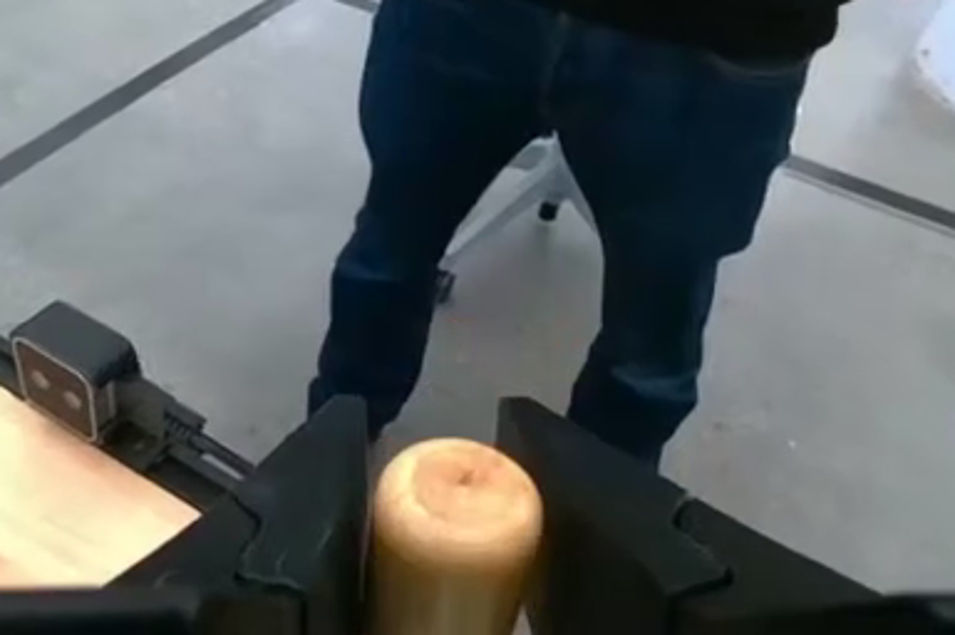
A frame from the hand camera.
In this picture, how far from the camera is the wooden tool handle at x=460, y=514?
roughly 7.9 centimeters
